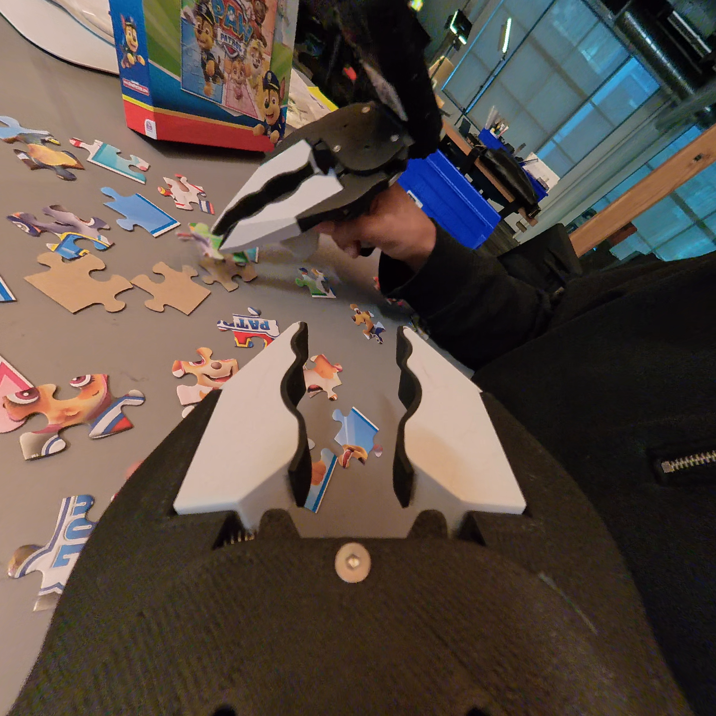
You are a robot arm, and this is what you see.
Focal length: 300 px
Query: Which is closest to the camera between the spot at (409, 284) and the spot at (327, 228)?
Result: The spot at (327, 228)
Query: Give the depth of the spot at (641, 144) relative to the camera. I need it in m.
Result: 4.504 metres
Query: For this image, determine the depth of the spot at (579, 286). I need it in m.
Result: 0.356 metres
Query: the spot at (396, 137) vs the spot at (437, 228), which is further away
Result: The spot at (437, 228)
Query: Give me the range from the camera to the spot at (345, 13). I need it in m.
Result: 0.162 metres
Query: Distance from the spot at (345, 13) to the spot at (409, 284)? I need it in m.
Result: 0.201 metres
